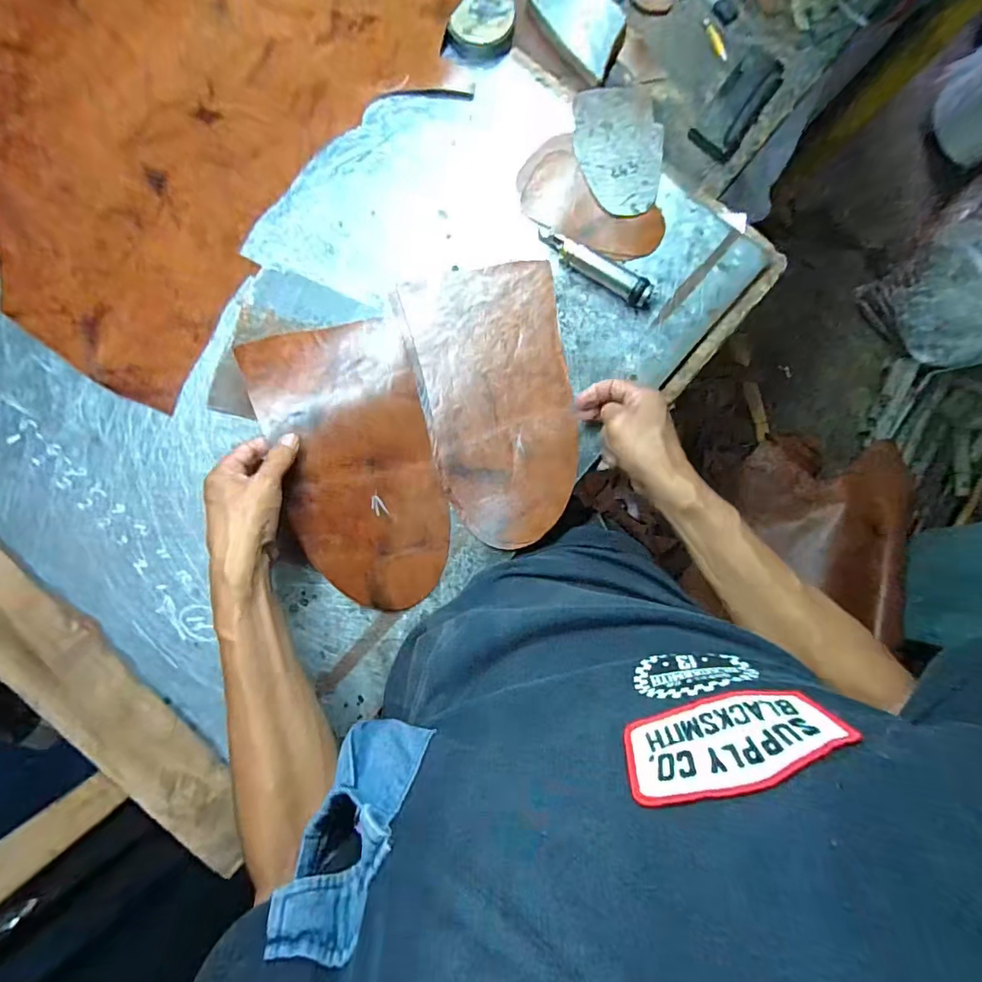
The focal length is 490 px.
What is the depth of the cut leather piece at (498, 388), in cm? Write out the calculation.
Edges: (473, 268), (527, 547)
Actual span ≈ 30.3 cm
Span in the image = √((527 − 473)² + (547 − 268)²) = 284 px
Depth = focal length × actual span / span in the image = 490 × 30.3 / 284 = 52.3 cm
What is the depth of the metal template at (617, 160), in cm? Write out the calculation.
Edges: (617, 87), (617, 217)
Actual span ≈ 14.6 cm
Span in the image = 217 − 87 = 130 px
Depth = focal length × actual span / span in the image = 490 × 14.6 / 130 = 55.0 cm
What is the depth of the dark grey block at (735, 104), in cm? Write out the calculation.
Edges: (770, 56), (704, 153)
Actual span ≈ 14.2 cm
Span in the image = √((770 − 704)² + (153 − 56)²) = 117 px
Depth = focal length × actual span / span in the image = 490 × 14.2 / 117 = 59.5 cm
